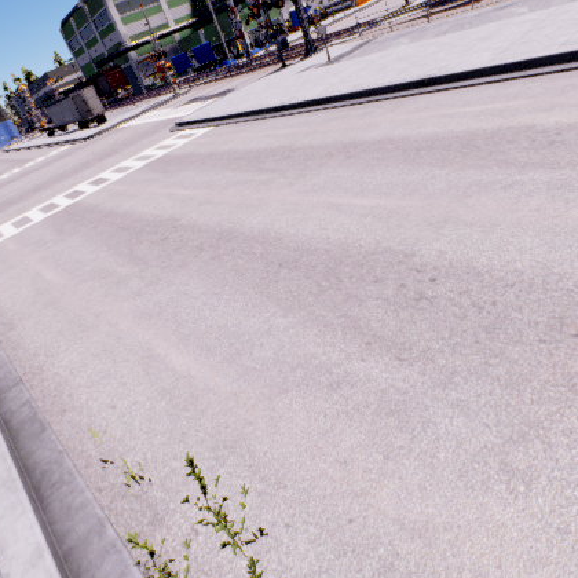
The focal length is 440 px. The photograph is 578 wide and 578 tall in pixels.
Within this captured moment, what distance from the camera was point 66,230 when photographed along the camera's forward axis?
11755 mm

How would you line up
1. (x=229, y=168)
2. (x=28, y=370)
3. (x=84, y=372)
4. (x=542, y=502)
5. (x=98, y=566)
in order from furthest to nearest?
(x=229, y=168)
(x=28, y=370)
(x=84, y=372)
(x=98, y=566)
(x=542, y=502)

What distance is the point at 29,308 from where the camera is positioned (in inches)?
313

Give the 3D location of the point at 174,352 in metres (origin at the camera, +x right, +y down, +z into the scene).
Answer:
(-1.40, 0.74, 5.31)

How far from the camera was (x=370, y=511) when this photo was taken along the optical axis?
3.15 meters

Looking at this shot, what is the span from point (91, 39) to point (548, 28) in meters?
75.7

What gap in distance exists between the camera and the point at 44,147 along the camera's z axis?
4359 cm

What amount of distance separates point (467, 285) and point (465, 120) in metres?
5.18

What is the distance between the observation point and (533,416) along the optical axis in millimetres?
3341

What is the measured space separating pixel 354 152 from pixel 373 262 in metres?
4.36

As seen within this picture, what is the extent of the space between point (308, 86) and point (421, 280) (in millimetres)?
13591

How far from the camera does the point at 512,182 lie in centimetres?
599

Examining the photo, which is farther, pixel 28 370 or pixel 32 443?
pixel 28 370

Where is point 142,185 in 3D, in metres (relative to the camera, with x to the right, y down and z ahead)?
(-4.63, -3.30, 13.19)

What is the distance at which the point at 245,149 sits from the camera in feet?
40.8

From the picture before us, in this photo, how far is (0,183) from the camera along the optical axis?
2875 cm

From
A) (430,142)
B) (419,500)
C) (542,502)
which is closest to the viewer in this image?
(542,502)

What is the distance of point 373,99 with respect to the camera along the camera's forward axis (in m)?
11.8

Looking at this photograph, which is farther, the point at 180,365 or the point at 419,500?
the point at 180,365

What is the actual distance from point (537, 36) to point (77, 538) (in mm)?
13236

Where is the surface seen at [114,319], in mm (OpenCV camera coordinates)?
(-2628, 438, 6478)

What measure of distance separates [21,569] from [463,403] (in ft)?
11.3

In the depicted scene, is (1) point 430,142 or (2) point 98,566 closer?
(2) point 98,566
